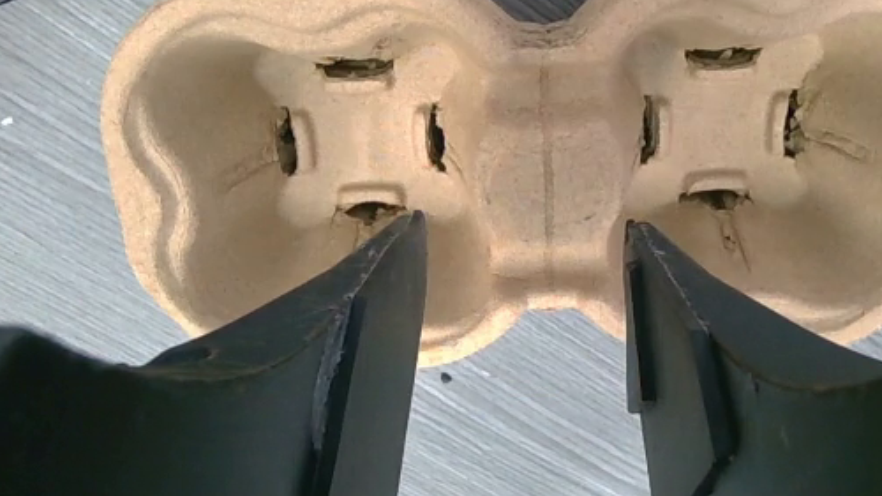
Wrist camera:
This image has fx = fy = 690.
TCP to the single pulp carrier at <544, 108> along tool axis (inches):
1.3
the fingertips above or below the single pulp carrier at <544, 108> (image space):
below
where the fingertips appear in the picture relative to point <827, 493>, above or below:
above
